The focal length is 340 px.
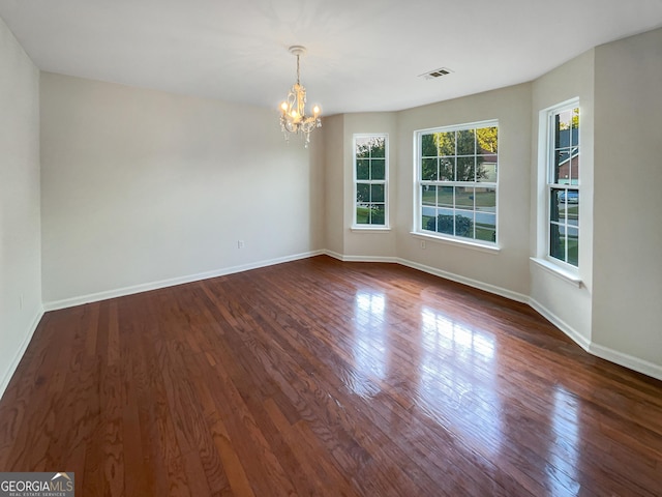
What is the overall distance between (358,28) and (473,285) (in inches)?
139

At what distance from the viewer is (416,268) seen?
560 cm

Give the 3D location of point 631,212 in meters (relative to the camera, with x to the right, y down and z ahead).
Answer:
(2.37, -0.28, 2.67)

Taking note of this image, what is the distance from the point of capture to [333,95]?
461 cm

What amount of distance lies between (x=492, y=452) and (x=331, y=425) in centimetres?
90

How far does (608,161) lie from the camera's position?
2768mm

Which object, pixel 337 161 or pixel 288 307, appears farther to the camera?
pixel 337 161

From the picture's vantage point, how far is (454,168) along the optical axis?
4.99m

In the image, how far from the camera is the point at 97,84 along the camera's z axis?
3.97 m

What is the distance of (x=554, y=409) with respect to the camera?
7.19 feet

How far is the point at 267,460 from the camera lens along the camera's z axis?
180 cm

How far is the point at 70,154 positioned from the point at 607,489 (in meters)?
5.33

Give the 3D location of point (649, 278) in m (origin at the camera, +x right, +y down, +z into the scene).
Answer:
(2.45, 0.23, 2.62)

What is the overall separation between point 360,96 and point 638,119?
120 inches

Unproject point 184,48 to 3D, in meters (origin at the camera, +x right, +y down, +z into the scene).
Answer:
(-1.30, -1.77, 3.01)

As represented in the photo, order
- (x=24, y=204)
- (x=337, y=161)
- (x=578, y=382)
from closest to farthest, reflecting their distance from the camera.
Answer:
(x=578, y=382), (x=24, y=204), (x=337, y=161)

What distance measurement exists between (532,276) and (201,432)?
12.5ft

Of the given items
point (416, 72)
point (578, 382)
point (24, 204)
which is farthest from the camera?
point (416, 72)

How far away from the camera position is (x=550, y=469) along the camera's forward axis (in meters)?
1.73

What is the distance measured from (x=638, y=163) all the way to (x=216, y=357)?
3.70 metres

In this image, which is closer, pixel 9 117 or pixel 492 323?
pixel 9 117

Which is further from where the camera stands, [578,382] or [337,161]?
[337,161]

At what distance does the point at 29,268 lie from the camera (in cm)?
330
